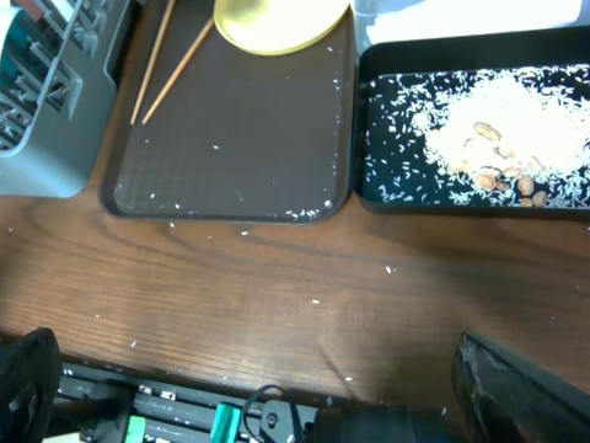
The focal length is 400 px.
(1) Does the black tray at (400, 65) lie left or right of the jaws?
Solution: Horizontally, the black tray at (400, 65) is offset from the gripper to the right.
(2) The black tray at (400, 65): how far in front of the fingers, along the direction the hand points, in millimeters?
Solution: Moving straight along its axis, the tool tip reaches the level of the black tray at (400, 65) after 392mm.
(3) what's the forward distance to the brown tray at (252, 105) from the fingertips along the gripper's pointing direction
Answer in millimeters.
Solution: Only counting the approach direction, the brown tray at (252, 105) is forward of the fingertip plane by 424mm.
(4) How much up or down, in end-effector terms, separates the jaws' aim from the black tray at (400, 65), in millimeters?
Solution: From the hand camera's perspective, the black tray at (400, 65) is offset from the gripper centerline by 44mm up.
